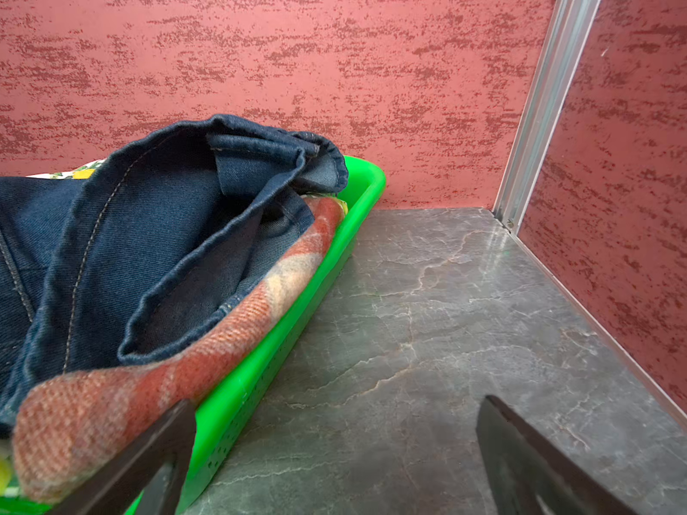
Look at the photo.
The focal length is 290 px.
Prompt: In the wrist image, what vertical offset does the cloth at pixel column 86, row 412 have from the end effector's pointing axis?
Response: Up: 0.2 centimeters.

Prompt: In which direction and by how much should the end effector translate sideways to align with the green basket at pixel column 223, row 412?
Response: Left: 4.1 centimeters.

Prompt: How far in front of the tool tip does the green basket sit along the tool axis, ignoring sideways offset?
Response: 1.3 centimeters.

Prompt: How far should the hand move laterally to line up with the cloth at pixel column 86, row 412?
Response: Left: 7.8 centimeters.

